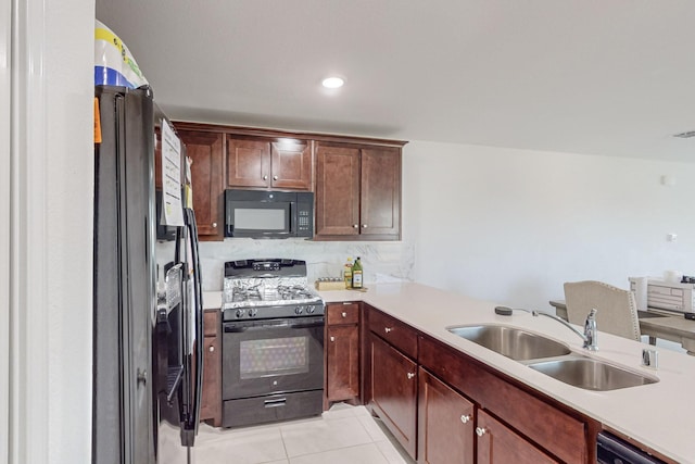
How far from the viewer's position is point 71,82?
78 cm

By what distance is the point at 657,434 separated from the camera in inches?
38.2

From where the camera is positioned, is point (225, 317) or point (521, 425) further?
point (225, 317)

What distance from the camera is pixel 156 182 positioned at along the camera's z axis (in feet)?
3.25

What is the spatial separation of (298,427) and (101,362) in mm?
2147

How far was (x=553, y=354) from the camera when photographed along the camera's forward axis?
180 centimetres

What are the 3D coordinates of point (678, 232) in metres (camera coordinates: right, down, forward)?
(4.27, 0.00, 4.92)

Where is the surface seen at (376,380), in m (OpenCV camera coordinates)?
(0.21, 1.06, 2.72)

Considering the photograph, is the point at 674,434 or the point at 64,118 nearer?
the point at 64,118

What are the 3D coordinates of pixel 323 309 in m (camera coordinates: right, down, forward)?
(-0.18, 0.56, 2.79)

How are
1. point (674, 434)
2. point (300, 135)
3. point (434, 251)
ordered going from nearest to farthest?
1. point (674, 434)
2. point (300, 135)
3. point (434, 251)

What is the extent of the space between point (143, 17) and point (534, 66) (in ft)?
6.50

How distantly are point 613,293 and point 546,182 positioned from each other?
6.38 ft

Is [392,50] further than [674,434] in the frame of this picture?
Yes

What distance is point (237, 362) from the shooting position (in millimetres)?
2629

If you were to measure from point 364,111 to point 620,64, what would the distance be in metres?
1.61

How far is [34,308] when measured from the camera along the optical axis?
627 millimetres

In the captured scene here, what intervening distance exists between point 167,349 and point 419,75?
1949 mm

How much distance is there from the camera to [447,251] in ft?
13.0

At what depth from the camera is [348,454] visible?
238cm

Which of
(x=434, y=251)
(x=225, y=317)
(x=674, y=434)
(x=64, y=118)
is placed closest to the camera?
(x=64, y=118)

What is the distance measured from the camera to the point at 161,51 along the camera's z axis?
1958 millimetres

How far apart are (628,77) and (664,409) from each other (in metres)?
1.99
